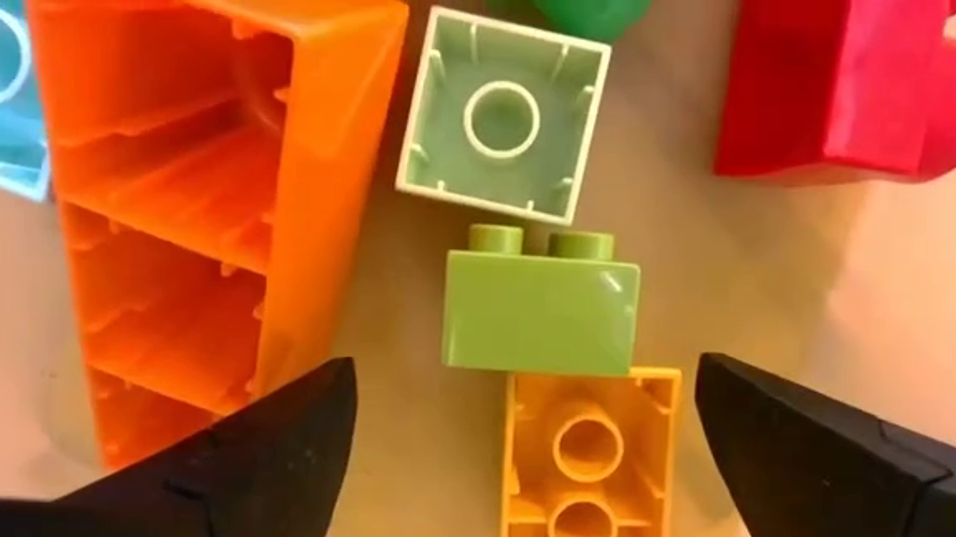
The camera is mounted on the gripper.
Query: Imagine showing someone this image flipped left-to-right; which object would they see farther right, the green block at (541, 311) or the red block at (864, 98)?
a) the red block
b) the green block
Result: b)
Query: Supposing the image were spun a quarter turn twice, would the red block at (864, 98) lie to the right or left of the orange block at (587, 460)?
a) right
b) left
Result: b)
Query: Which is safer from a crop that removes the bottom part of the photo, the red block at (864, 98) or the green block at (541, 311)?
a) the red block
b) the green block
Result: a)
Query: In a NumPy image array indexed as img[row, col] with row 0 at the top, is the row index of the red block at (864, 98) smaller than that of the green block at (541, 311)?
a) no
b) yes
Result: b)
